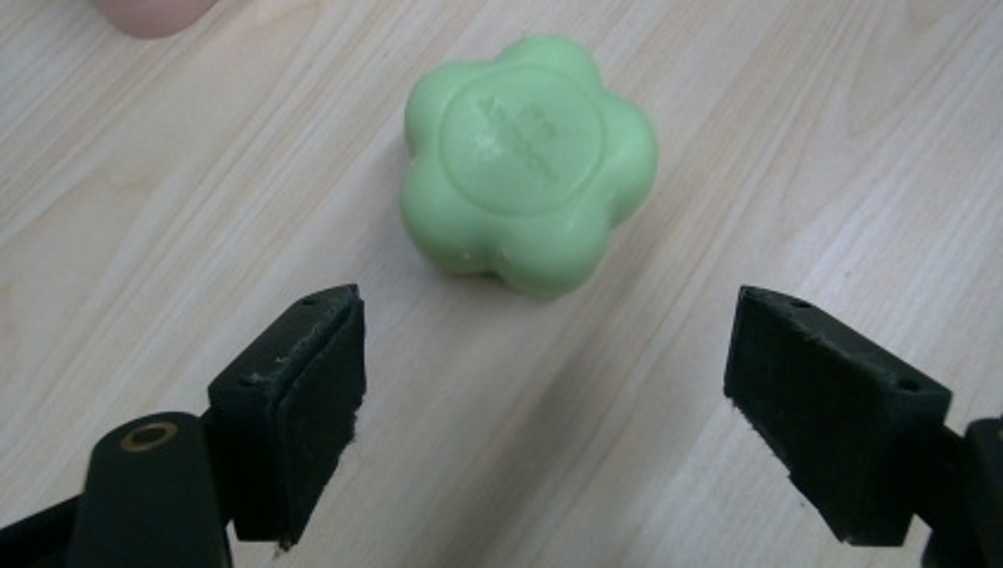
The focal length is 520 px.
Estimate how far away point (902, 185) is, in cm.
14.7
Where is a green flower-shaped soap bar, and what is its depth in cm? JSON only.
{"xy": [533, 147], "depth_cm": 11.6}
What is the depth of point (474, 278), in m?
0.148
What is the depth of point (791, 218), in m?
0.147
